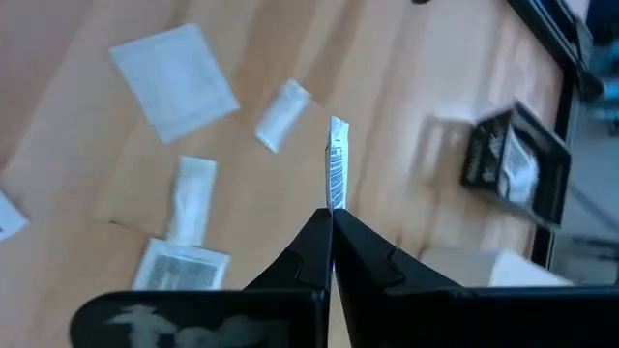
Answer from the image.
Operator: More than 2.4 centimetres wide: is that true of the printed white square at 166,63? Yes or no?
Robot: yes
